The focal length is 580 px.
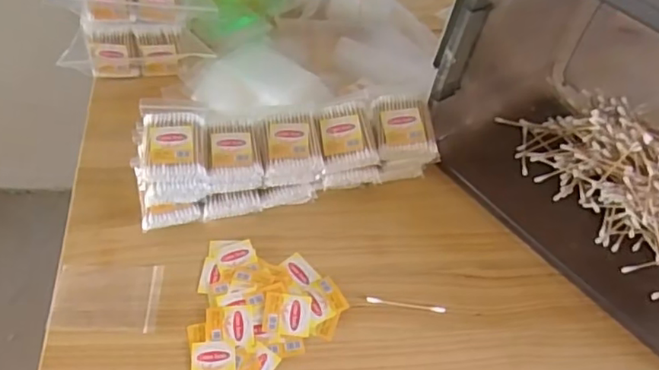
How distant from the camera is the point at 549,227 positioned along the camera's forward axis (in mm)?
620

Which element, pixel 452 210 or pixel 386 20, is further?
pixel 386 20

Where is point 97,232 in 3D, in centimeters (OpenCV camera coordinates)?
(-24.1, 4.9, 58.6)

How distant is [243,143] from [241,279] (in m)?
0.14

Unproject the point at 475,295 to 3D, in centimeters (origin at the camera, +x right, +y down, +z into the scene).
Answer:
(13.9, 10.7, 56.5)

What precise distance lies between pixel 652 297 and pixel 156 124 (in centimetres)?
49.9

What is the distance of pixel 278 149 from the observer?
1.886ft

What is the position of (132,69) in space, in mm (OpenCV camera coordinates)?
(-244, -143, 707)

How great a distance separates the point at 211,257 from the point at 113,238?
107 mm

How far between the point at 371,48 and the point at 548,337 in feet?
1.33

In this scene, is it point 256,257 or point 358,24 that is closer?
point 256,257

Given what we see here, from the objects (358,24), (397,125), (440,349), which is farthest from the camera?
(358,24)

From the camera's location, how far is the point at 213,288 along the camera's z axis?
0.55 meters

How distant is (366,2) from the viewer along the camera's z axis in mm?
789

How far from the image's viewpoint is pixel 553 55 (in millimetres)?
735

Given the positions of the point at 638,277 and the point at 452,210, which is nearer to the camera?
the point at 638,277

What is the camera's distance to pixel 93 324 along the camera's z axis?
524 mm

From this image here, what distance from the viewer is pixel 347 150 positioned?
58.0 centimetres

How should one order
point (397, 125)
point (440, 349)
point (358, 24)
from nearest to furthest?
1. point (440, 349)
2. point (397, 125)
3. point (358, 24)

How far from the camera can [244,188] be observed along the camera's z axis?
0.58 metres

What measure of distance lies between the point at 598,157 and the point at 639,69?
0.24m

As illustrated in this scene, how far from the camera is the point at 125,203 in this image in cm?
60.9

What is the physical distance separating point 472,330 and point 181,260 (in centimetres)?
28.8
